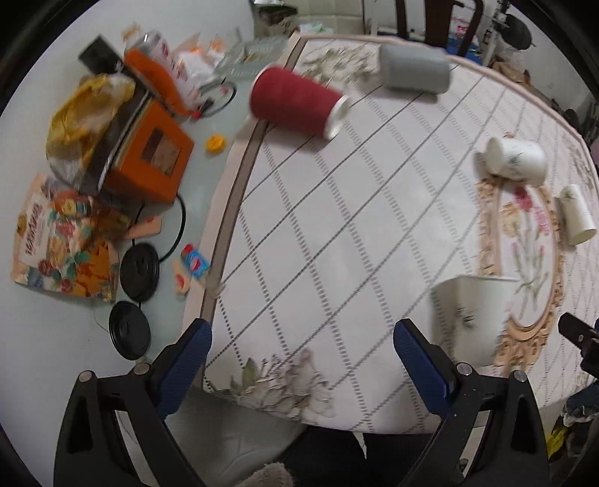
(1) Of the point at 271,60 and the point at 309,276, which one is farther from the camera? Format: JSON
Solution: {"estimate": "point at 271,60"}
(2) How far is the point at 309,276 from the point at 235,193 in cm? Format: JSON
Solution: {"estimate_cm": 14.4}
(3) Estimate depth: the point at 235,193. I need it in cm. Format: JSON
Solution: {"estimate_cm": 28.3}
(4) Where along the depth axis is the point at 410,149, counting from the camera in cm? Format: JSON
Solution: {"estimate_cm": 25.7}
(5) Report the depth value at the point at 299,300. I need it in cm. Format: JSON
Solution: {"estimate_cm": 24.4}
(6) From the camera, how far is the point at 306,252 in cm? Format: JSON
Solution: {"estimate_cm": 25.3}
(7) Checking: how far is the point at 176,303 from my camera right now in cm? Format: JSON
Solution: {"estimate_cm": 27.2}
